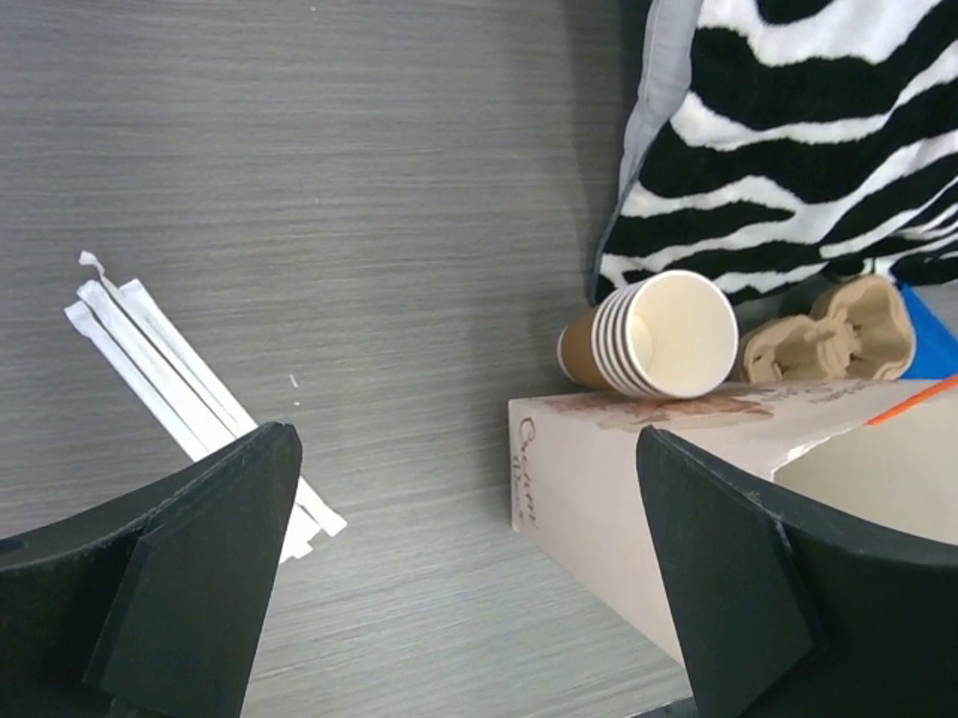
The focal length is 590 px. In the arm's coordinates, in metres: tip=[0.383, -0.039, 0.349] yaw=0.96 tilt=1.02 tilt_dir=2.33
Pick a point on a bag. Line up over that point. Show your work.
Bag: at (584, 494)
Spot straight below the gripper: (345, 431)
Gap right in the image: about 0.134 m
Gap up in the image: about -0.039 m
Image right, in the arm's axes = (cos(yaw), sin(yaw)) = (cos(0.96), sin(0.96)) = (0.574, 0.819)
Image up, in the arm's axes = (-sin(yaw), cos(yaw)) = (-0.819, 0.574)
Move = gap right * image right + gap up * image up = 0.134 * (0.574, 0.819) + (-0.039) * (-0.819, 0.574) = (0.109, 0.087) m
Target = tip + move = (0.383, -0.039) + (0.109, 0.087) = (0.492, 0.048) m
Length of the move = sqrt(0.109^2 + 0.087^2) = 0.139 m
Lined up to begin with (within 0.02 m)? 0.139 >= 0.02, so no
